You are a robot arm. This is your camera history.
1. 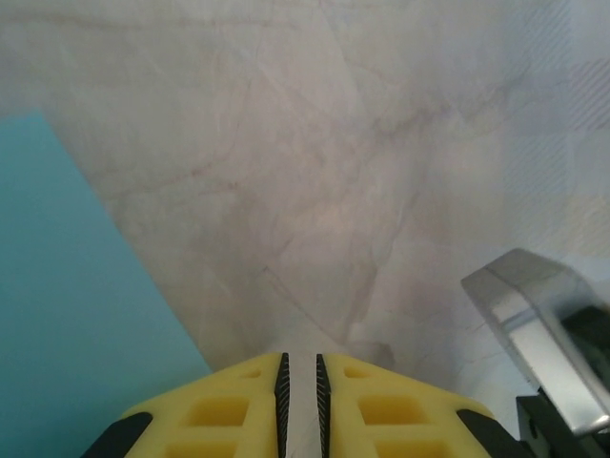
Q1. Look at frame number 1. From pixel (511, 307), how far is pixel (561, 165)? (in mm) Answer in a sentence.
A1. The actual distance between pixel (511, 307) and pixel (561, 165) is close to 232 mm.

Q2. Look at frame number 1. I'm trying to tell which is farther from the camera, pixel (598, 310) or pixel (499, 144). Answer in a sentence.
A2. Checking pixel (598, 310) against pixel (499, 144), the farther from the camera turns out to be pixel (499, 144).

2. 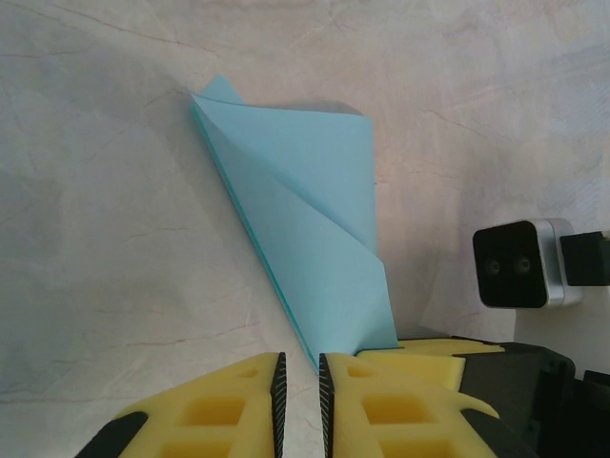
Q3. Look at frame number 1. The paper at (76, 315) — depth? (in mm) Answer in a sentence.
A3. From the look of it, the paper at (76, 315) is 71 mm from the camera.

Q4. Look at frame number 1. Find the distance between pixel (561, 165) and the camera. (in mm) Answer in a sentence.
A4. From the lens, pixel (561, 165) is about 270 mm away.

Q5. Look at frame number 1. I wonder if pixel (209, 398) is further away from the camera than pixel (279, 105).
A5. No.

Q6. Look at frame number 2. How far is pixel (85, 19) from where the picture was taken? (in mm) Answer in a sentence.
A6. The depth of pixel (85, 19) is 97 mm.

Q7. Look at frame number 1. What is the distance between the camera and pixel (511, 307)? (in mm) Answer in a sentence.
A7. From where the picture was taken, pixel (511, 307) is about 95 mm away.

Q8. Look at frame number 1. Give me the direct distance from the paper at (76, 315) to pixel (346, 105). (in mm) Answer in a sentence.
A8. The vector from the paper at (76, 315) to pixel (346, 105) has a length of 91 mm.

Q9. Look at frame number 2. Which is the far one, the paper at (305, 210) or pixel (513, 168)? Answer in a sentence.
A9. Comparing how far the paper at (305, 210) and pixel (513, 168) are from the camera, the farther is pixel (513, 168).

